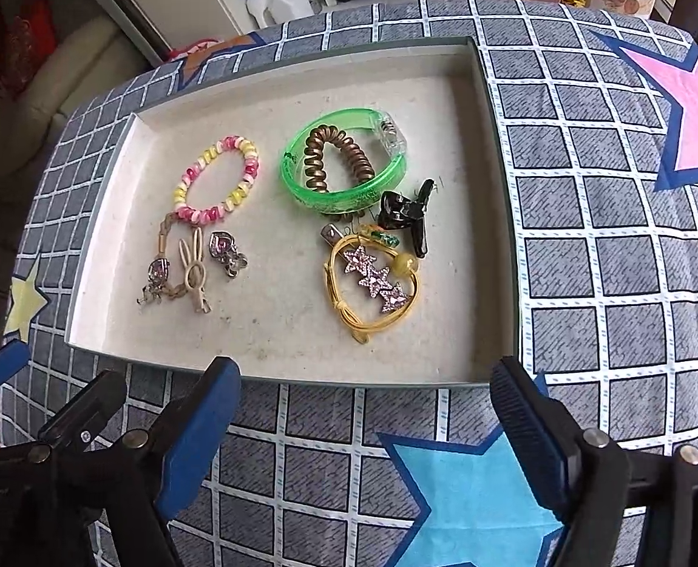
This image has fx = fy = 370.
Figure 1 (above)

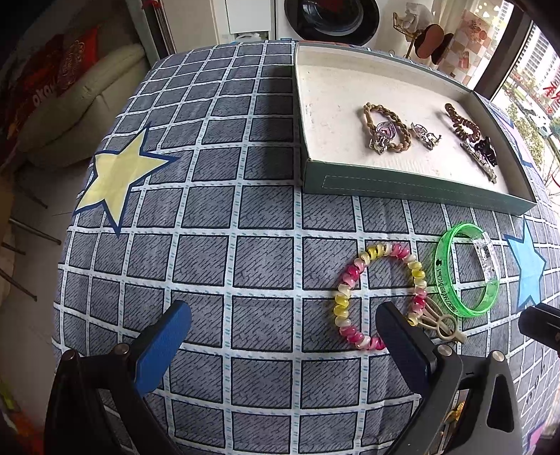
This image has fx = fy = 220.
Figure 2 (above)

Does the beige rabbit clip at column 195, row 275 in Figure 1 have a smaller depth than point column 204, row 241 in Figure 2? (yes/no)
no
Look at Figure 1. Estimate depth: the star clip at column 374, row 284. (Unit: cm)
19.2
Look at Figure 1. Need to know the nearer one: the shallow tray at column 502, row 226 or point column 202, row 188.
shallow tray at column 502, row 226
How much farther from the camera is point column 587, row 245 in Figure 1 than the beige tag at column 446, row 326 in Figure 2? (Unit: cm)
6.2
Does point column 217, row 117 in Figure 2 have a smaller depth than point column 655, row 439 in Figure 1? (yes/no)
no
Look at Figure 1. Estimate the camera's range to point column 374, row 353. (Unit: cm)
19.1
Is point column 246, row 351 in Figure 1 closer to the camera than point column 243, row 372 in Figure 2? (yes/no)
no
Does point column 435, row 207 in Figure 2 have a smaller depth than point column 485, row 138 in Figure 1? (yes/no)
yes
